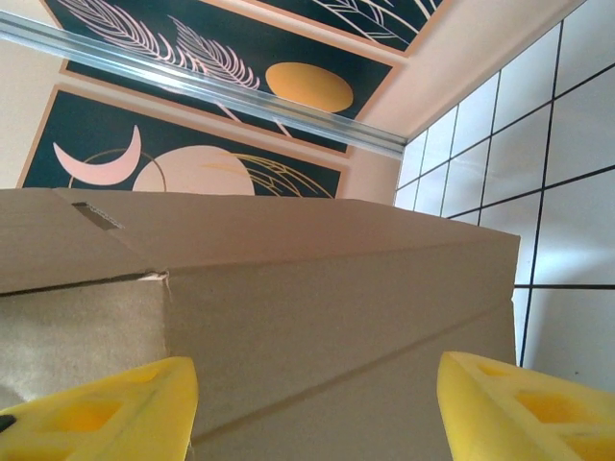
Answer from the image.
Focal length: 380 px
**is point (434, 203) further away than 820 millimetres from cam
Write 1 for yes and 0 for no.**
0

**In this picture, how far from the camera is point (238, 335)? Spell it out.**
one hundred thirty-three millimetres

**How far does the camera sit from point (509, 296)? Spell it out.**
two hundred eighty millimetres

**What's the camera's distance to point (538, 307)? Spell it out.**
three hundred forty-nine millimetres

**please estimate depth for point (205, 397)
Spell it out.**
one hundred twenty-seven millimetres

**i need the depth for point (61, 135)
Spell it out.**
seven hundred sixty-two millimetres

**I'd like the distance from the camera to point (315, 161). Spell it out.**
eight hundred forty-eight millimetres

